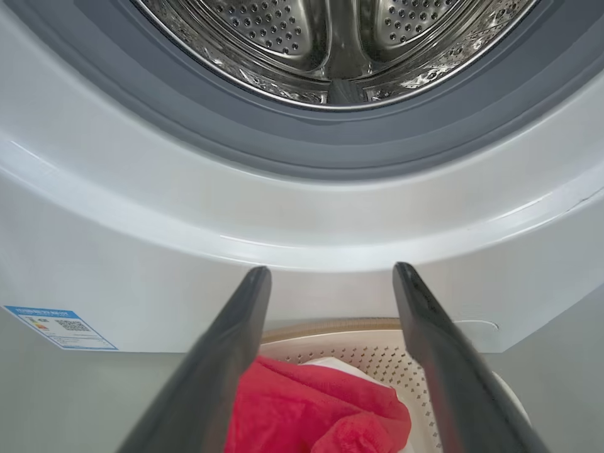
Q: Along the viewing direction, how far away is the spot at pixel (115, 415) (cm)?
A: It's 34.8 cm away.
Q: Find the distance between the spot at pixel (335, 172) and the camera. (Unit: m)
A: About 0.178 m.
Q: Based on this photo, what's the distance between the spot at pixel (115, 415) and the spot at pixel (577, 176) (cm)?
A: ~47.2 cm
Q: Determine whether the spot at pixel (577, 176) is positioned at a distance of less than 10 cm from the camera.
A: No.
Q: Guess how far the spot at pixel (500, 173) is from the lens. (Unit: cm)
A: It's about 17.3 cm away.
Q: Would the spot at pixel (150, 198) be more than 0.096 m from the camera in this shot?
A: Yes.
